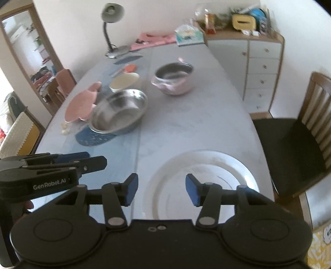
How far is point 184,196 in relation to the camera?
27.6 centimetres

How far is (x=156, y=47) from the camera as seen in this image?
0.862m

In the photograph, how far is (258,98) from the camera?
3.580 feet

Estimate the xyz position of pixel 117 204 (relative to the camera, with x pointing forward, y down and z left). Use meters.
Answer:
(0.069, 0.031, 0.022)

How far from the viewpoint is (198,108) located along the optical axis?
42.7 cm

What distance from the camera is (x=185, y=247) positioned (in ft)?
0.141

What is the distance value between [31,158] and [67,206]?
16.1cm

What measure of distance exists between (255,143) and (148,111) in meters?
0.318

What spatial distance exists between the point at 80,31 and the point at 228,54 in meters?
1.191

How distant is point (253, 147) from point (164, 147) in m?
0.213

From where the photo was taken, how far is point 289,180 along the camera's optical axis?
0.486 metres

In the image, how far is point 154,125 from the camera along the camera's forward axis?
41.9 centimetres

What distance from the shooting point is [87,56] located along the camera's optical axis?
113.5 centimetres

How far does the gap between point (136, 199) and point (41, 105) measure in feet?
8.187

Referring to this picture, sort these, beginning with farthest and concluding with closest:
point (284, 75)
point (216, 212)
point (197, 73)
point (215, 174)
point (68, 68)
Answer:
point (68, 68), point (284, 75), point (197, 73), point (215, 174), point (216, 212)

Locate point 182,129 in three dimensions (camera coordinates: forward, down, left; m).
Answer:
(0.390, -0.029, -0.052)

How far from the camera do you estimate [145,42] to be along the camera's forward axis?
0.943 m

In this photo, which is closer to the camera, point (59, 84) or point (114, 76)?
point (114, 76)

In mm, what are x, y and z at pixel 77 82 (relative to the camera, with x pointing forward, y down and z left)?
(1346, -604, 889)

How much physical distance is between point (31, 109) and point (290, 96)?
296.4 cm

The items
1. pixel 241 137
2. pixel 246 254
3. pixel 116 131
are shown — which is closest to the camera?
pixel 246 254

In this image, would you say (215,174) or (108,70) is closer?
(215,174)

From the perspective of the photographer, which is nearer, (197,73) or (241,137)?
(241,137)
